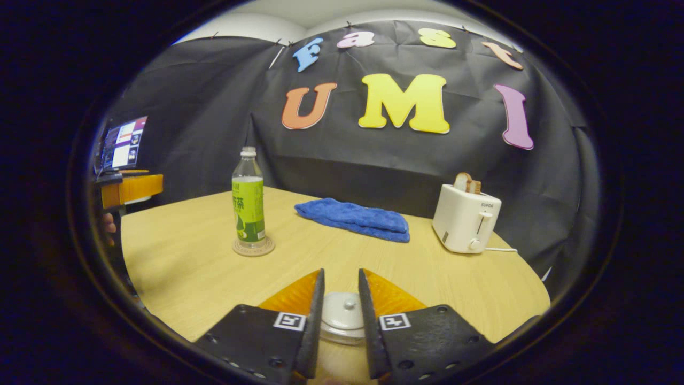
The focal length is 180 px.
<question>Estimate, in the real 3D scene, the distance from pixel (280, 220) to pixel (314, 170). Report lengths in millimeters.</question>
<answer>349 millimetres.</answer>
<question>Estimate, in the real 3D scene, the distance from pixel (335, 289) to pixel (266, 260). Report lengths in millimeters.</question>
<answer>145 millimetres.</answer>
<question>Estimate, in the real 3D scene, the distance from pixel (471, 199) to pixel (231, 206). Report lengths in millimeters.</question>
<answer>736 millimetres.</answer>
